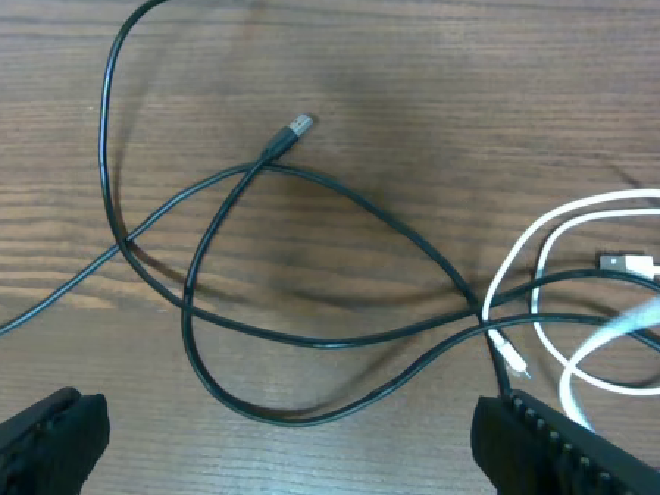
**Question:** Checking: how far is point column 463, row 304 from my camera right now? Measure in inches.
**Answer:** Estimated at 11 in.

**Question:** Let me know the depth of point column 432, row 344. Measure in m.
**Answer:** It's roughly 0.26 m from the lens.

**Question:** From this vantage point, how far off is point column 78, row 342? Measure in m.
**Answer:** Depth: 0.27 m.

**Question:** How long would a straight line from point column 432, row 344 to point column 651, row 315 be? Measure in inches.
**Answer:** Looks like 5 in.

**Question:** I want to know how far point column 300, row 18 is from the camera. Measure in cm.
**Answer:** About 32 cm from the camera.

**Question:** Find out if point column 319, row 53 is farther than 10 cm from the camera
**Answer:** yes

